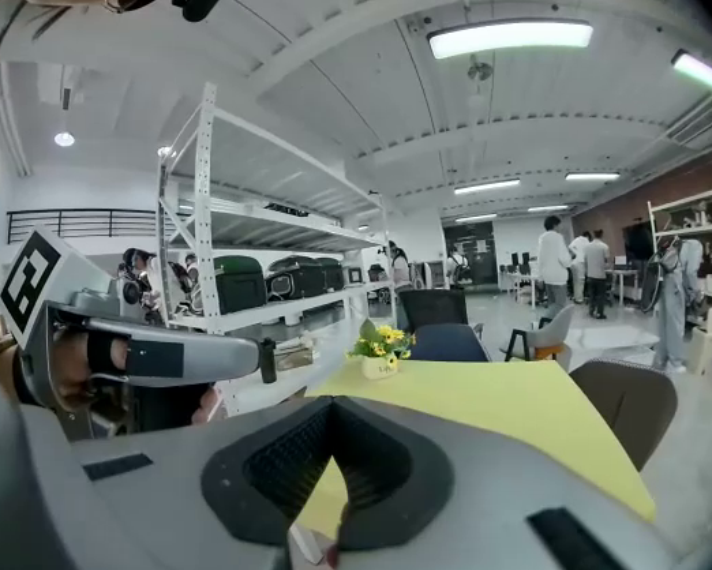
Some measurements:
point (359,201) depth value (metres): 2.0
which farther point (298,227) or point (281,171): point (281,171)
point (375,266) depth (metres): 5.9
